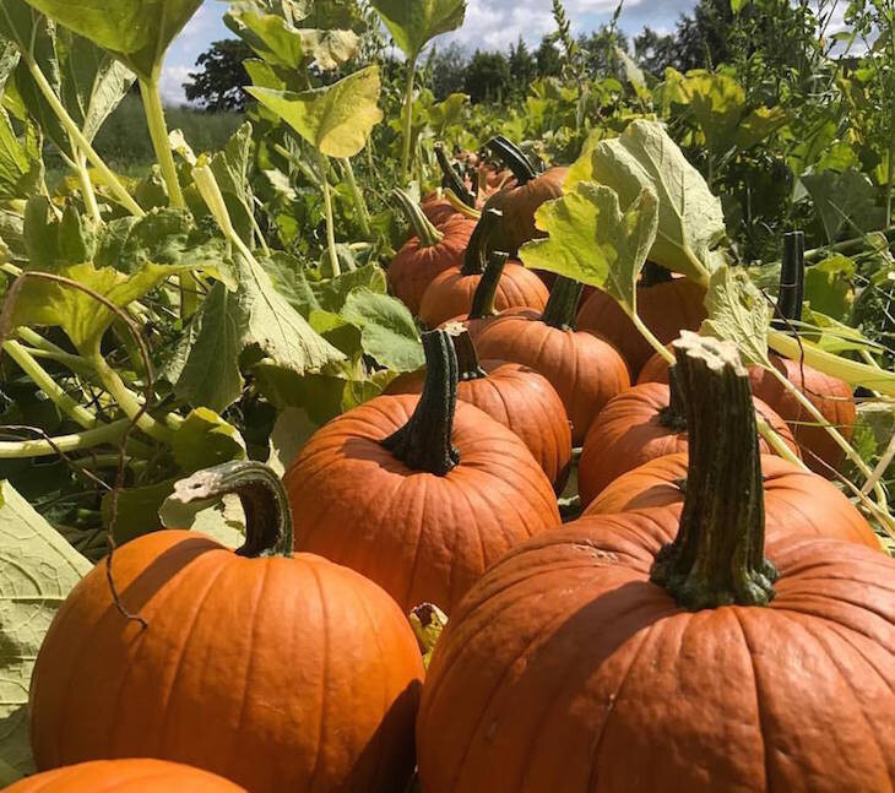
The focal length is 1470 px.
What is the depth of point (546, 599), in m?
0.93
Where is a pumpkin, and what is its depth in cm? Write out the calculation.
Location: (419, 488)
Edge pixels: (289, 495), (549, 483)
Span in the image = √((549 - 289)² + (495 - 483)²) = 260 px
Actual span ≈ 21.1 cm
Distance = focal length · actual span / span in the image = 1470 · 21.1 / 260 = 119.3 cm
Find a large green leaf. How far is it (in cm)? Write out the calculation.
Location: (672, 191)
Edge pixels: (622, 134), (710, 269)
Span in the image = √((710 - 622)² + (269 - 134)²) = 161 px
Actual span ≈ 15.4 cm
Distance = focal length · actual span / span in the image = 1470 · 15.4 / 161 = 140.6 cm
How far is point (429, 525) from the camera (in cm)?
117.1
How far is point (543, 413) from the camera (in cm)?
144.0
